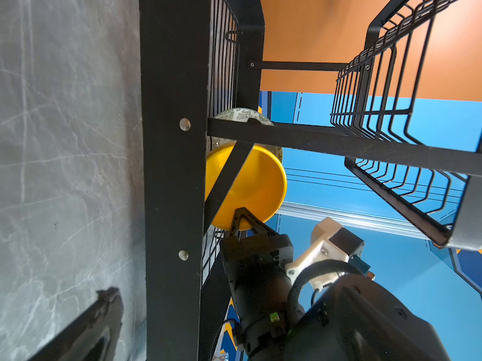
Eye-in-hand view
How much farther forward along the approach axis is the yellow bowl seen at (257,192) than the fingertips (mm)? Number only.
186

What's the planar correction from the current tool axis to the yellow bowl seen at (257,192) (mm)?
right 38, down 61

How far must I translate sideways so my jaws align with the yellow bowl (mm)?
right 38

